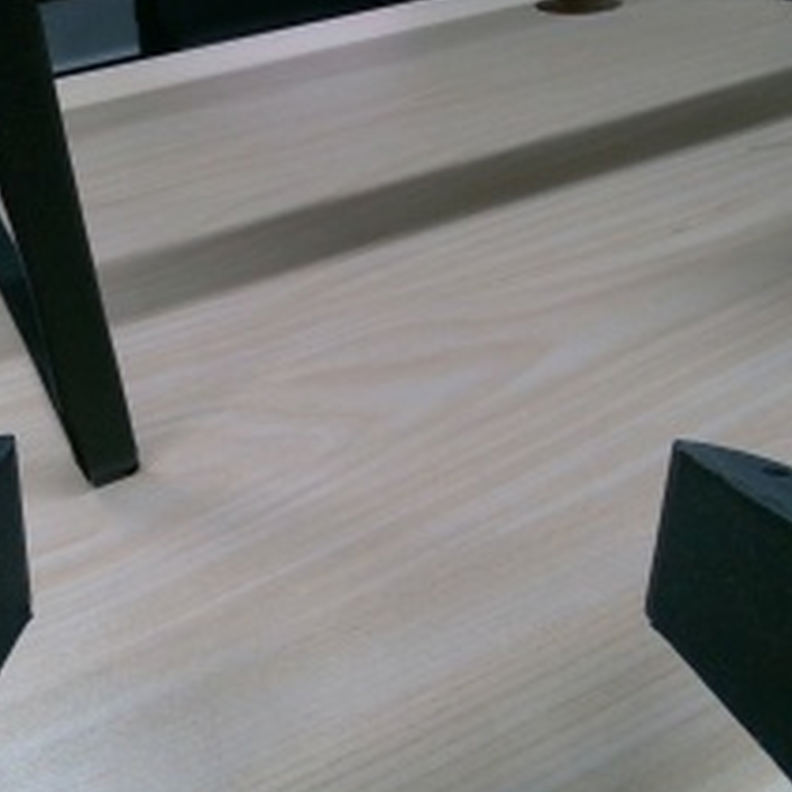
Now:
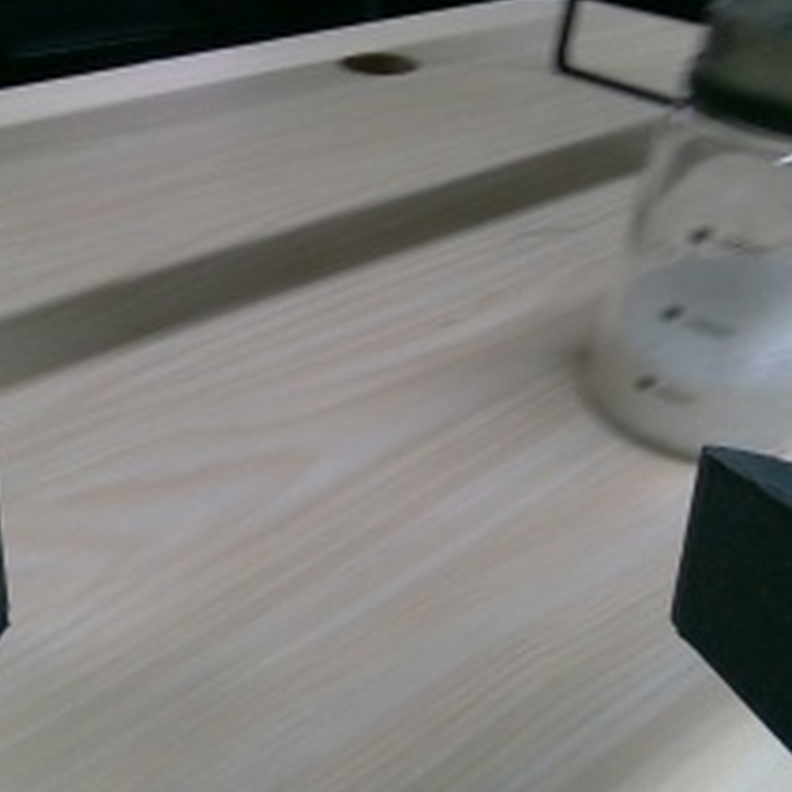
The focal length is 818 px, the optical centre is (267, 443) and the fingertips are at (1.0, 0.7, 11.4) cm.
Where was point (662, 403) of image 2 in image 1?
out of view
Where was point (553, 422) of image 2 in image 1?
out of view
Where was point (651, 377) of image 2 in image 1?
out of view
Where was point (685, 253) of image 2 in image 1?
out of view
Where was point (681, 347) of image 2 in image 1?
out of view
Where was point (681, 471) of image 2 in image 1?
out of view
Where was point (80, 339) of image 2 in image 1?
[304, 246]
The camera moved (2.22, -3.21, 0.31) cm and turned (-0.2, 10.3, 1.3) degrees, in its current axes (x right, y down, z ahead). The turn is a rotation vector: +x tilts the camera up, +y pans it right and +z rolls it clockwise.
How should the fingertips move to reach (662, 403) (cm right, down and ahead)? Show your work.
In image 1: out of view, so can't triangulate
Depth by eye ≈ 22.7 cm
Right of the camera = (x − centre x) × depth ÷ focal length = (662 − 267) × 22.7 ÷ 818 = 11.0 cm
Down from the camera = (y − centre y) × depth ÷ focal length = (403 − 443) × 22.7 ÷ 818 = -1.1 cm
From the fingertips = (right, down, depth) − fingertips = (11.0, -1.1, 22.7) − (1.0, 0.7, 11.4) = (10.0, -1.8, 11.3) cm
Between the fingers? no
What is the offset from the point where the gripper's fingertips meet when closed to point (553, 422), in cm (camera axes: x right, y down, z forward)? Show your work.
In image 1: out of view, so can't triangulate
Depth by eye ≈ 24.1 cm
Right of the camera = (x − centre x) × depth ÷ focal length = (553 − 267) × 24.1 ÷ 818 = 8.4 cm
Down from the camera = (y − centre y) × depth ÷ focal length = (422 − 443) × 24.1 ÷ 818 = -0.6 cm
From the fingertips = (right, down, depth) − fingertips = (8.4, -0.6, 24.1) − (1.0, 0.7, 11.4) = (7.4, -1.3, 12.7) cm
Between the fingers? no
